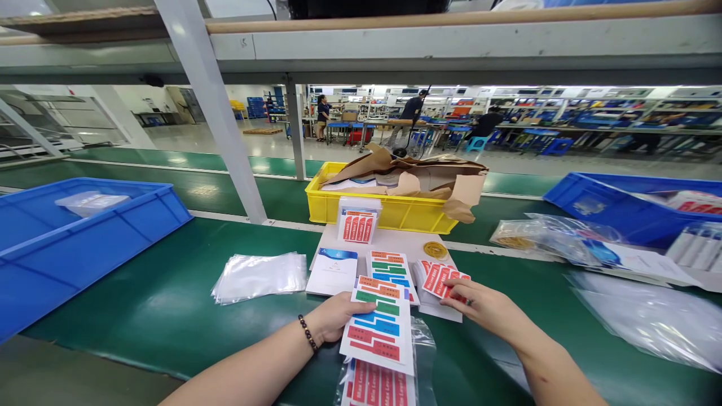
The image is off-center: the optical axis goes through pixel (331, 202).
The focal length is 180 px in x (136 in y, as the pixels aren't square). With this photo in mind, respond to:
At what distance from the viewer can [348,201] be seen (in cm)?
48.1

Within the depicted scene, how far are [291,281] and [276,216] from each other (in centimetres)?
30.3

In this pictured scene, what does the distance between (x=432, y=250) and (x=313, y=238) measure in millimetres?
339

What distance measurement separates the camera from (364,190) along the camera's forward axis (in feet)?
1.718

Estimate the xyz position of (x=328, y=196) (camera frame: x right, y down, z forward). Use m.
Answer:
(-0.009, -0.023, 0.526)

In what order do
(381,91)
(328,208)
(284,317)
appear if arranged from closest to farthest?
1. (284,317)
2. (328,208)
3. (381,91)

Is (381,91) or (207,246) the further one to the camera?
(381,91)

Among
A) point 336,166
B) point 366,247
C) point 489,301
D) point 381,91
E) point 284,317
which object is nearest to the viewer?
point 489,301

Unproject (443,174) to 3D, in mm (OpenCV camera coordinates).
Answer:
(366, -123, 574)

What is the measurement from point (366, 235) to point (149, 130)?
31.719 ft

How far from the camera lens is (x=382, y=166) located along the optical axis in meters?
0.559

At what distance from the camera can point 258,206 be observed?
548mm

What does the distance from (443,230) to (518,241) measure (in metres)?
0.213

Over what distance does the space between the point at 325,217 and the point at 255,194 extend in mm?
237

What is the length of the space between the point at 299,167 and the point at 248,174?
45.5 cm

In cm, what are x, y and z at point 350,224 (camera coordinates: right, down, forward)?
(5.5, 8.3, 49.9)

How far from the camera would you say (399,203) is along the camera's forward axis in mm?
507

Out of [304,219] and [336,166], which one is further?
[336,166]

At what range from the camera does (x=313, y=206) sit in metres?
0.557

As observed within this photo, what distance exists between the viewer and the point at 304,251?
19.30 inches

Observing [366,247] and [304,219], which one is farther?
[304,219]

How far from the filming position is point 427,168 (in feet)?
1.873

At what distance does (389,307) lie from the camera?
0.298 m
